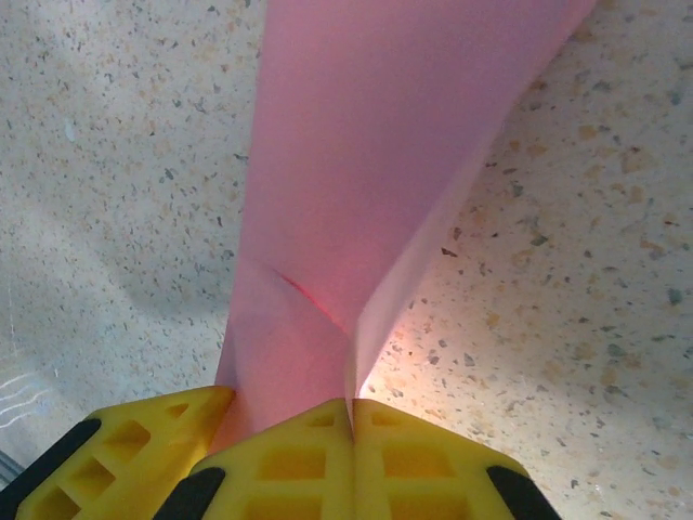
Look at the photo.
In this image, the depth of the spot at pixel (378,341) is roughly 12.3 cm.
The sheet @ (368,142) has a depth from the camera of 10.6 cm.
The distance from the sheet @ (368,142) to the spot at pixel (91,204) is 15.5 cm.
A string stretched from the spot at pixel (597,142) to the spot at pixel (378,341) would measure 7.4 cm.
